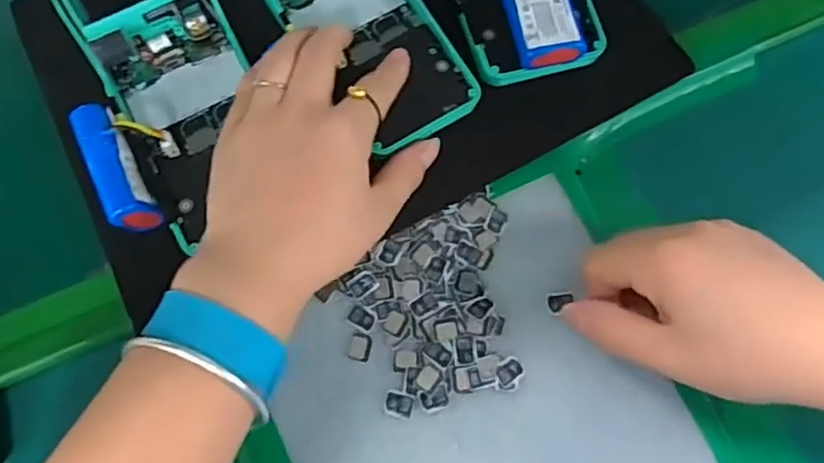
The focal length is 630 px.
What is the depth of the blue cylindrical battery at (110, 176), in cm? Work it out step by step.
Opposite edges: (77, 107), (142, 232)
Physical span ≈ 7.4 cm
Span in the image = √((142 − 77)² + (232 − 107)²) = 141 px
Distance = focal length × physical span ÷ span in the image = 630 × 7.4 ÷ 141 = 33.1 cm
